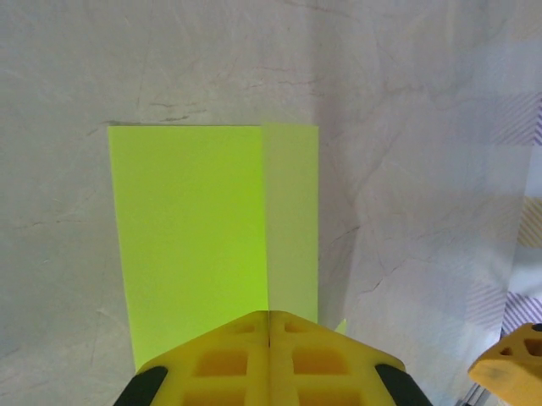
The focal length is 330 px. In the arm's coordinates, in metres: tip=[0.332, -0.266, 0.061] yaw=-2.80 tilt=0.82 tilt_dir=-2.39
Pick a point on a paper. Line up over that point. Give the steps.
Paper: at (195, 220)
Where the gripper would land: (192, 289)
Gap right in the picture ~ 0.002 m
Gap up in the picture ~ 0.026 m
Picture right, in the arm's axes = (cos(yaw), sin(yaw)) = (cos(-2.80), sin(-2.80)) = (-0.942, -0.335)
Picture up, in the arm's axes = (-sin(yaw), cos(yaw)) = (0.335, -0.942)
Move = gap right * picture right + gap up * picture up = 0.002 * (-0.942, -0.335) + 0.026 * (0.335, -0.942) = (0.007, -0.025) m
Goal = tip + move = (0.332, -0.266) + (0.007, -0.025) = (0.339, -0.291) m
Length of the move = sqrt(0.007**2 + (-0.025)**2) = 0.026 m
Already lined up (within 0.02 m)? 0.026 >= 0.02, so no
